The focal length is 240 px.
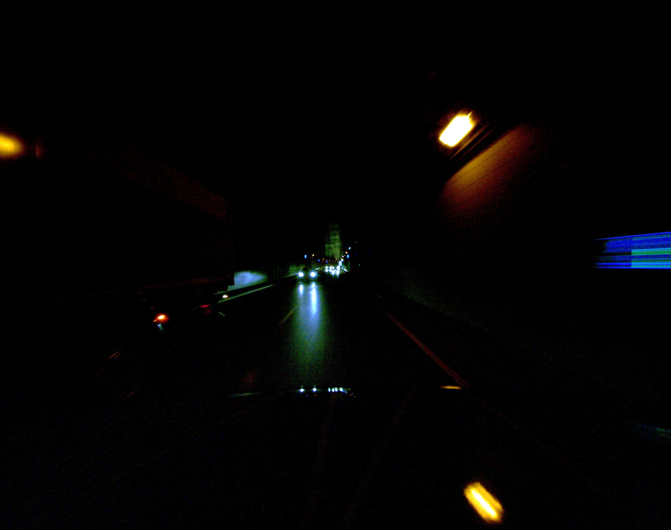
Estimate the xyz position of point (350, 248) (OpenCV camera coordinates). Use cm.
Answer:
(216, -313, 3779)

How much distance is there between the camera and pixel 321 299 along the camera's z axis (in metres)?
11.6

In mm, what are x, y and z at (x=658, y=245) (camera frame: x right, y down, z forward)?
(2725, -188, 1996)

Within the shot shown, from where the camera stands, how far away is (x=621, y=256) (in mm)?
2250

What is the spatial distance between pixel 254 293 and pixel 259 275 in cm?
447

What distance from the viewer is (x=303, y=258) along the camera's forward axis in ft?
140

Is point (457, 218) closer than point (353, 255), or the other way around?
point (457, 218)

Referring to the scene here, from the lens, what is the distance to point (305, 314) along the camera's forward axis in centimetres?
820

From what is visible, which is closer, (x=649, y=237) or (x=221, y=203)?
(x=649, y=237)

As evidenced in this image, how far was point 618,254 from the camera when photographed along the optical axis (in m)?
2.27

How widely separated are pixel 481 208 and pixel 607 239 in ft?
7.22

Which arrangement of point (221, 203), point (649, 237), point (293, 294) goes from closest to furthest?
point (649, 237) < point (221, 203) < point (293, 294)

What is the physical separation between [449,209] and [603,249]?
139 inches

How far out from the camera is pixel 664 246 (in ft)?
6.42

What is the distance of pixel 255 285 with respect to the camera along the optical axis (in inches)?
696

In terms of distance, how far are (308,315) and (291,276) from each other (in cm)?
2320

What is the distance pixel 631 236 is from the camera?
7.14ft

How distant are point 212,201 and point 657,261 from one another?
214 inches

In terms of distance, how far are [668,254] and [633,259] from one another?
0.70 ft

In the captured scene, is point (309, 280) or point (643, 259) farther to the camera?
point (309, 280)

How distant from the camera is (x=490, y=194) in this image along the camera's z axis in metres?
4.30

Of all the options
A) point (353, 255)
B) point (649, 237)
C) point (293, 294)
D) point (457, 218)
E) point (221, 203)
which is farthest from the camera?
point (353, 255)

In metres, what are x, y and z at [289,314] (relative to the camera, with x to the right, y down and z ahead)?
(-1.62, 1.61, 8.06)
